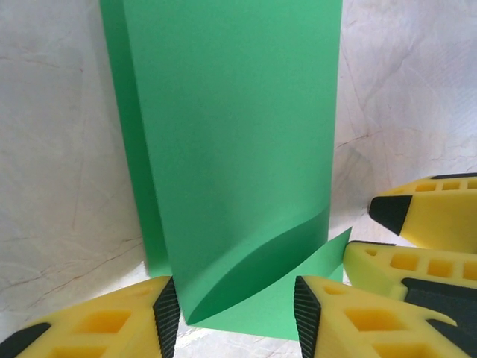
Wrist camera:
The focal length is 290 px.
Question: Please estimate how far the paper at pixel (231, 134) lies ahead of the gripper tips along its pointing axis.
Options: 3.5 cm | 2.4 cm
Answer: 3.5 cm

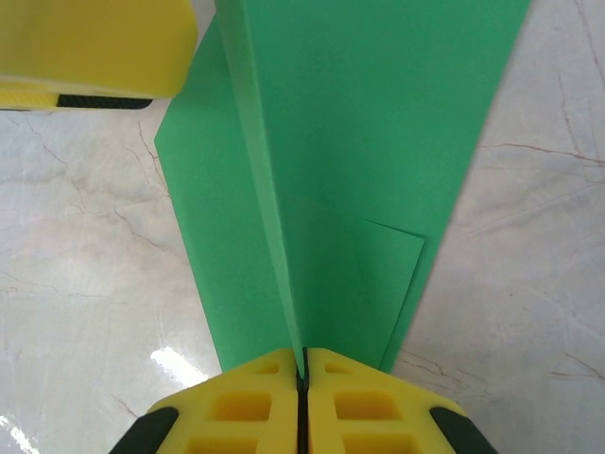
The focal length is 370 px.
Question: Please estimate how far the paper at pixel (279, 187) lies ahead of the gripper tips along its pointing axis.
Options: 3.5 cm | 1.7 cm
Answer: 3.5 cm

